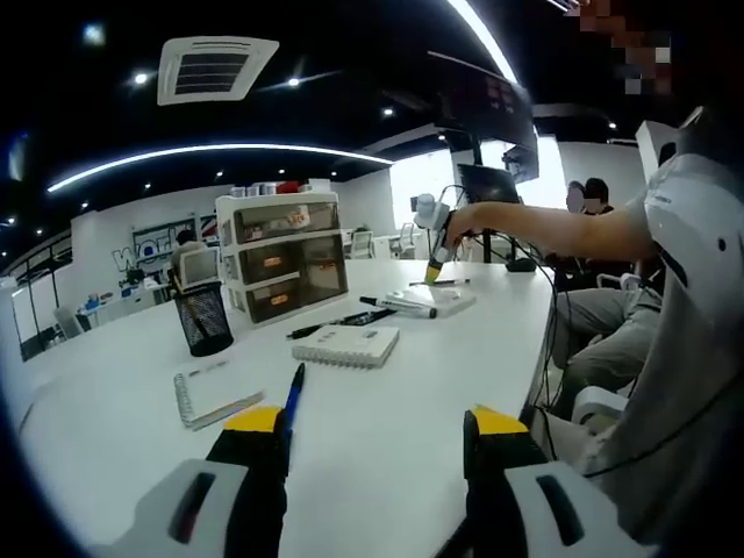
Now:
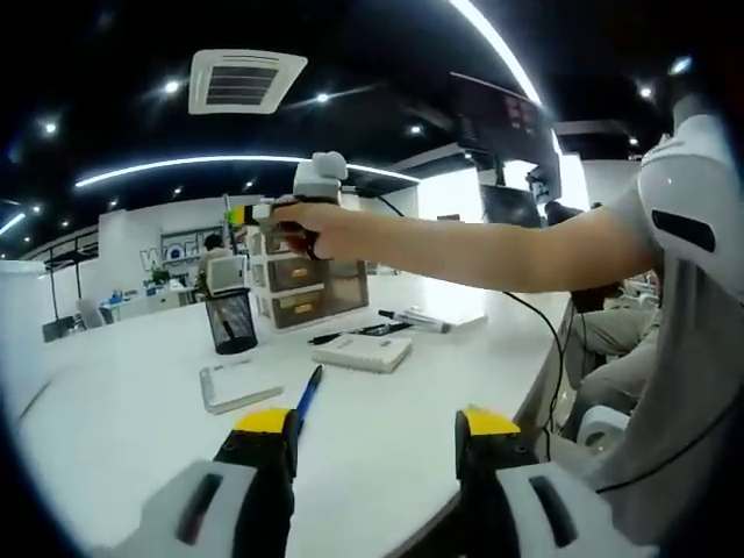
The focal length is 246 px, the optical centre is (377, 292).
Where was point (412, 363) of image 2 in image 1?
[400, 354]
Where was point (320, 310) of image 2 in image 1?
[297, 301]
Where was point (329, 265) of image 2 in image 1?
[304, 252]
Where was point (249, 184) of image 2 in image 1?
[219, 174]
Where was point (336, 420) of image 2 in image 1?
[328, 428]
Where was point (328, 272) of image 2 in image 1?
[303, 259]
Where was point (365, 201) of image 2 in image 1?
[337, 185]
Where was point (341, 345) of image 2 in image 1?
[322, 339]
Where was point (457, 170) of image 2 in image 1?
[430, 151]
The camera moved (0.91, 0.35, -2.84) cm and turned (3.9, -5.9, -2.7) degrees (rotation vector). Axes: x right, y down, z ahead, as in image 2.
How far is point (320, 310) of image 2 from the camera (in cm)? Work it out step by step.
In image 1: (297, 301)
Lens distortion: small
Without the rotation = (297, 301) rotated by (-3.9, 5.9, 2.7) degrees = (323, 314)
Disparity in y = 314 - 310 = 4 px, too small to triangulate
Depth by eye ≈ 48.7 cm
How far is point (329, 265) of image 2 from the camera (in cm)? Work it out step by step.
In image 1: (304, 252)
Lens distortion: small
Without the rotation = (304, 252) rotated by (-3.9, 5.9, 2.7) degrees = (333, 267)
Disparity in x = 333 - 329 = 4 px, too small to triangulate
Depth by eye ≈ 49.6 cm
